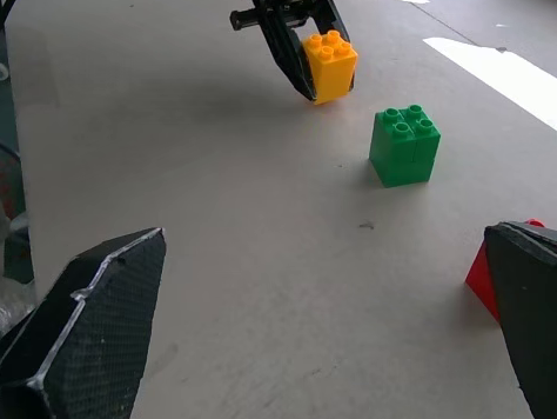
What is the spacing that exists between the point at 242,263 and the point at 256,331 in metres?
0.042

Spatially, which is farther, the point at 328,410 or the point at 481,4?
the point at 481,4

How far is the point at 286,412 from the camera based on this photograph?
20.2 centimetres

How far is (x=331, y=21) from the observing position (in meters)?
0.350

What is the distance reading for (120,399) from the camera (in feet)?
0.250

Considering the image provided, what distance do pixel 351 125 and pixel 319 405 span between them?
0.202 meters

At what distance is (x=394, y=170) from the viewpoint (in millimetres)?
284

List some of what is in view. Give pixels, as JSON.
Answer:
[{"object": "red cube", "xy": [482, 267]}]

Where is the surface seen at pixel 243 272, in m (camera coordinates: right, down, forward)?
(-0.019, 0.034, 0.253)

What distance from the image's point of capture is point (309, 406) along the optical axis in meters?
0.203

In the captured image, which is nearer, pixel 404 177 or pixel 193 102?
pixel 404 177

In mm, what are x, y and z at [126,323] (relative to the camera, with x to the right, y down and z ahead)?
(-26, 19, 80)

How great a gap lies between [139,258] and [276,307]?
6.22 inches

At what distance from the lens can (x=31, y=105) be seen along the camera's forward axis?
371mm

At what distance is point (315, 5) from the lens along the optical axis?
35.2 centimetres

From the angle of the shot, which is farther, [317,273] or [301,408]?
[317,273]

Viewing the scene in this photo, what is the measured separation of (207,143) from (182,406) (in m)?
0.182

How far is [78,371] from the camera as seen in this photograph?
6.4 cm
